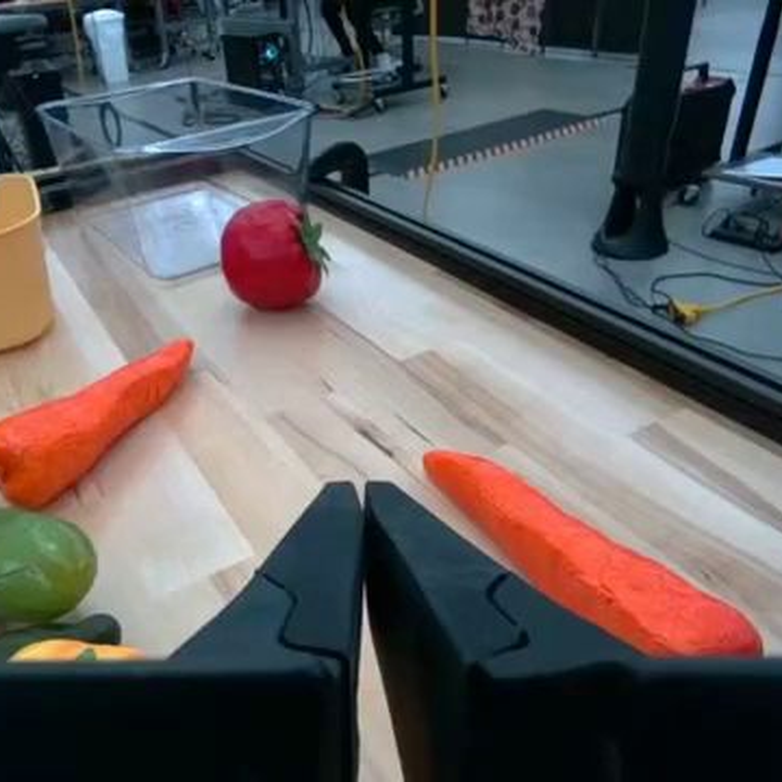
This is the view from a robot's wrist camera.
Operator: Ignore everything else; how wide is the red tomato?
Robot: 65 millimetres
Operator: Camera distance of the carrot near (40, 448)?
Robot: 301 millimetres
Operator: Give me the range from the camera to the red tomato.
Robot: 431 millimetres
